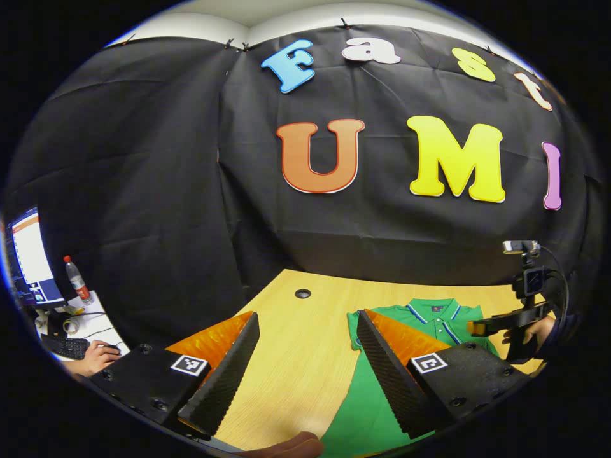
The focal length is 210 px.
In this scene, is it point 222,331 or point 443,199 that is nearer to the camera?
point 222,331

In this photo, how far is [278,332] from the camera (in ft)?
1.47

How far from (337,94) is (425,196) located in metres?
0.51

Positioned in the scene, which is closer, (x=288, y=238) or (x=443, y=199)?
(x=443, y=199)

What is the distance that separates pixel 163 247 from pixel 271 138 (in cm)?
59.0

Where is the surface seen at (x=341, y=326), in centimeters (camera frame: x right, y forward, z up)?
(9.1, 46.1, -28.4)

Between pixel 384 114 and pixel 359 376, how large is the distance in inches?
32.17

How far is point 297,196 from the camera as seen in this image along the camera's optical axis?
0.70m

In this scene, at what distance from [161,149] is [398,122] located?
2.583 feet

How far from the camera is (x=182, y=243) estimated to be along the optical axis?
635 mm

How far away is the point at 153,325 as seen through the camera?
542 mm

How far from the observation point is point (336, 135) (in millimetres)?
614

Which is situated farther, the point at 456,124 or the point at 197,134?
the point at 197,134

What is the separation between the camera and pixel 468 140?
1.406 feet

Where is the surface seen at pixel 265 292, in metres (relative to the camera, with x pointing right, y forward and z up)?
(-0.132, 0.630, -0.235)

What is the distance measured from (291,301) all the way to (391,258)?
0.36m

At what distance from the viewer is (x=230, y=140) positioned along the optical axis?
0.68 metres

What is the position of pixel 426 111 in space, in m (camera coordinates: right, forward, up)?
(0.384, 0.468, 0.437)

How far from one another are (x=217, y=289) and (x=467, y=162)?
3.476ft

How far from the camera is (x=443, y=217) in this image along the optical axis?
519 millimetres

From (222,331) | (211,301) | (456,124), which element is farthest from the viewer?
(211,301)

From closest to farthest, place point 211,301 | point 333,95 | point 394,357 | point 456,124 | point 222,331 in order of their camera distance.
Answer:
1. point 394,357
2. point 222,331
3. point 456,124
4. point 333,95
5. point 211,301

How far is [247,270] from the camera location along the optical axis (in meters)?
0.86
